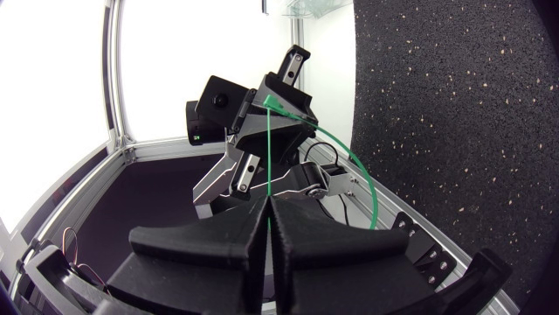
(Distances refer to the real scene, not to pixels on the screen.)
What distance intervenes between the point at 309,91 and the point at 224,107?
58.0 centimetres

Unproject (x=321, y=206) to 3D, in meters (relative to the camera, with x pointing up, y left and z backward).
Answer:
(-0.215, -0.186, -0.695)

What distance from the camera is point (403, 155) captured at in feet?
1.023

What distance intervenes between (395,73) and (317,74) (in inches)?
14.21

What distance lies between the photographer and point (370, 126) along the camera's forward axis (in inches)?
15.76

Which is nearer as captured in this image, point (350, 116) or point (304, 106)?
point (304, 106)

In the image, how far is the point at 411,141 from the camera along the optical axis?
29.0cm

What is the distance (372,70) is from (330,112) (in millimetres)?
241

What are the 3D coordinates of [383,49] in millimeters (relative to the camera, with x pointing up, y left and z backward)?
(195, -223, -314)

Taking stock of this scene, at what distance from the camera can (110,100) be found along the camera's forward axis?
0.582 m

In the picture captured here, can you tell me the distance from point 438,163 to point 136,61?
0.958 m

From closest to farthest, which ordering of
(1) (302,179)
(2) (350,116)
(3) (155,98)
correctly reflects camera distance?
(1) (302,179) → (2) (350,116) → (3) (155,98)

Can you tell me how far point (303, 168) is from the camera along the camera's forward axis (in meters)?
0.450

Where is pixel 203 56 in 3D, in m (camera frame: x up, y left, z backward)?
(0.349, 0.258, -0.675)

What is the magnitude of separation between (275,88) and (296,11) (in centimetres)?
46.7

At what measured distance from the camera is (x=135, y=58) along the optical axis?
1.964ft

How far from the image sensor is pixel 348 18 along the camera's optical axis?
41.1 cm

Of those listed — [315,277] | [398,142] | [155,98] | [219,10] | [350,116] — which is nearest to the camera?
[315,277]

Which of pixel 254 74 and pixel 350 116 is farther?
pixel 254 74

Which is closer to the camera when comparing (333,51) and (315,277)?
(315,277)

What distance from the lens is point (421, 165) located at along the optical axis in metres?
0.271

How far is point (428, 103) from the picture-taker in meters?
0.242

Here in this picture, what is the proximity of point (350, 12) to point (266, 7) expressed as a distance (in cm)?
28.7
